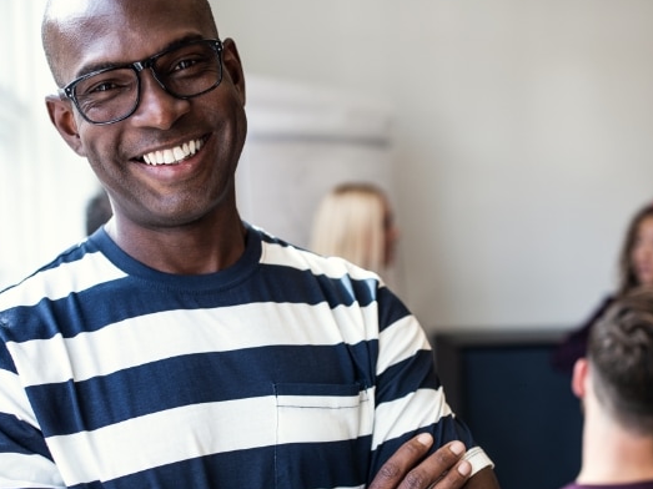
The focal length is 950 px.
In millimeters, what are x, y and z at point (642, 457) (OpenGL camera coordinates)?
(658, -443, -1961)

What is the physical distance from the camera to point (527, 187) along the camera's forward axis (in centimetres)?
438

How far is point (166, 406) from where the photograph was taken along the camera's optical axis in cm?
105

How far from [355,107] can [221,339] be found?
2.48 m

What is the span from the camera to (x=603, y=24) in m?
4.37

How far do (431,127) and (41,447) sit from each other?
11.4 feet

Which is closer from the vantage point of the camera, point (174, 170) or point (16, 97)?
point (174, 170)

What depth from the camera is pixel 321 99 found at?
3379mm

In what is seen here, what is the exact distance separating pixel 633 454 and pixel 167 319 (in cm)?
125

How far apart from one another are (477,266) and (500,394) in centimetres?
69

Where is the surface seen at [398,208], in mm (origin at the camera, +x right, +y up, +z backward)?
(331, 163, -4335)

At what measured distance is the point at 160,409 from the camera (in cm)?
105

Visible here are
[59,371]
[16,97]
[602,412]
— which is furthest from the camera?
[16,97]

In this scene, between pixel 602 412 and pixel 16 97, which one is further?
pixel 16 97

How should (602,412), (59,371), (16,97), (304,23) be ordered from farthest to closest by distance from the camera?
(304,23)
(16,97)
(602,412)
(59,371)

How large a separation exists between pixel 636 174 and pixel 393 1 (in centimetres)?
139

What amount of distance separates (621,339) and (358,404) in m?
1.13

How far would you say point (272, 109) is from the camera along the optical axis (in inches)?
127

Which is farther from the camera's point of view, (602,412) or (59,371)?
(602,412)

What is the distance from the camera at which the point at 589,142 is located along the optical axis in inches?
173

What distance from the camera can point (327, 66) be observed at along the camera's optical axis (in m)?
4.21

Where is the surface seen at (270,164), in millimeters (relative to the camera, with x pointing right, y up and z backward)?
(-188, 270, -3196)

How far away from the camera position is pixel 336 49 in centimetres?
422
